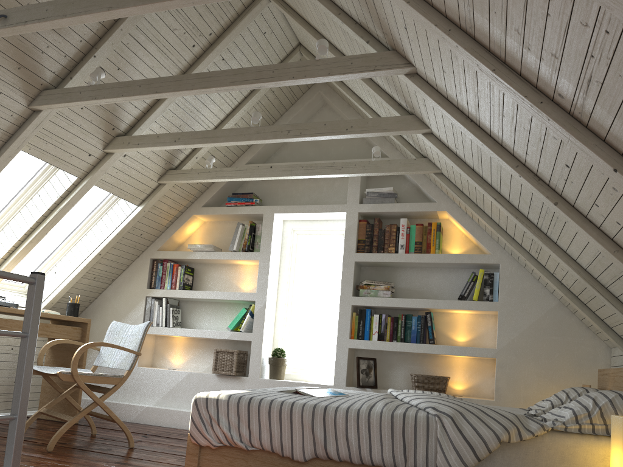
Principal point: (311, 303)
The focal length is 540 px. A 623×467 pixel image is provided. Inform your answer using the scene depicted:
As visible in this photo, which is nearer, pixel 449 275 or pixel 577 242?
pixel 577 242

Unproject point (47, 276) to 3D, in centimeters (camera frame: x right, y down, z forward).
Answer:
(-215, -21, 435)

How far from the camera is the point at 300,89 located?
4282 millimetres

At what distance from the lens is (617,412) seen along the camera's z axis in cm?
185

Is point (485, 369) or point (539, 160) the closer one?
point (539, 160)

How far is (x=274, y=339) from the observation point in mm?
4386

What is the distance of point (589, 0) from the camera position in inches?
42.4

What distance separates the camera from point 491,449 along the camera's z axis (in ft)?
5.80

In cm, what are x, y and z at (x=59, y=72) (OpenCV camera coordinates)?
(-137, -125, 290)

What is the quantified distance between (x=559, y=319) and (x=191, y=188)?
2.95 m

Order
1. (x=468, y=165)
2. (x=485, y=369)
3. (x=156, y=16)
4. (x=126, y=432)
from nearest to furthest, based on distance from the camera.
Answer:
1. (x=468, y=165)
2. (x=156, y=16)
3. (x=126, y=432)
4. (x=485, y=369)

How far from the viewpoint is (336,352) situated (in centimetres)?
399

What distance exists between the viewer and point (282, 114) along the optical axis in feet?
14.4

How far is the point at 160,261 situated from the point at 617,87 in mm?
3990

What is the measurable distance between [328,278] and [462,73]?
268 cm

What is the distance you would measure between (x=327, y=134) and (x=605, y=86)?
1.89 metres

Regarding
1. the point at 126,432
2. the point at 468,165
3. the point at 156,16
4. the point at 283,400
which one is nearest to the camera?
the point at 283,400

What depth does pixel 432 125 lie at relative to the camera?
2.73m

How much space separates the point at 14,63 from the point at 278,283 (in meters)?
2.37

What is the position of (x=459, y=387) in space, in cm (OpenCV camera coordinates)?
(107, 61, 387)

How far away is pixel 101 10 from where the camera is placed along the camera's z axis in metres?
2.05

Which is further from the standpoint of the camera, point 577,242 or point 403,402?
point 403,402

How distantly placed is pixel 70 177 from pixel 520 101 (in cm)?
300
